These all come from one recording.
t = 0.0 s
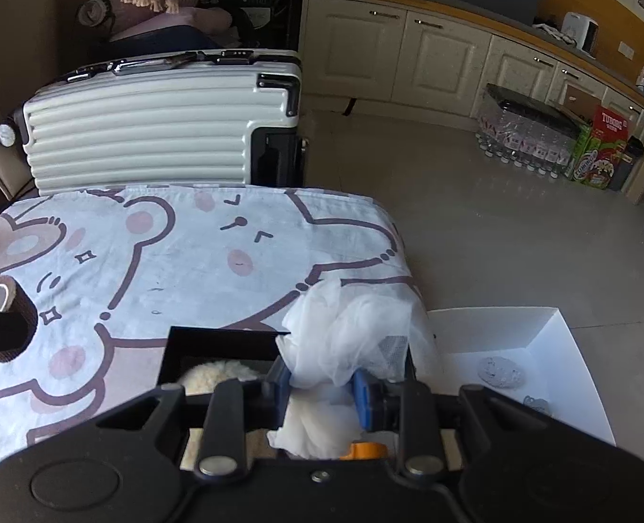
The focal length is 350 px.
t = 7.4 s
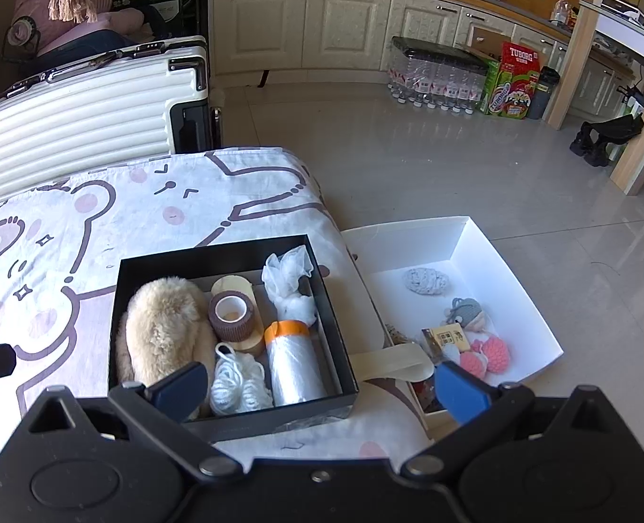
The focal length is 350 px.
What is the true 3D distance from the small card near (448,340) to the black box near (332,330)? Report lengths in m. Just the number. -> 0.314
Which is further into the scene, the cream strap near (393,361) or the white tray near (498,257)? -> white tray
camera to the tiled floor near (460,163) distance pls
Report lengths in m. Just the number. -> 1.022
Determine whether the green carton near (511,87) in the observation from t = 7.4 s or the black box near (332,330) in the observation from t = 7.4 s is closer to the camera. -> black box
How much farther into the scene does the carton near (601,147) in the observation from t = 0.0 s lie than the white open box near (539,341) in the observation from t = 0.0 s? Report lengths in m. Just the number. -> 0.553
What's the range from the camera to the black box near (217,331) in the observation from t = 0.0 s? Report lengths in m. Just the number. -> 0.274
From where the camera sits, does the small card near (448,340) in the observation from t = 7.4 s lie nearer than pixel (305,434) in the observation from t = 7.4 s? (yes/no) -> No
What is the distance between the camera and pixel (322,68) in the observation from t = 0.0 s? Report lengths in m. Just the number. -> 1.173
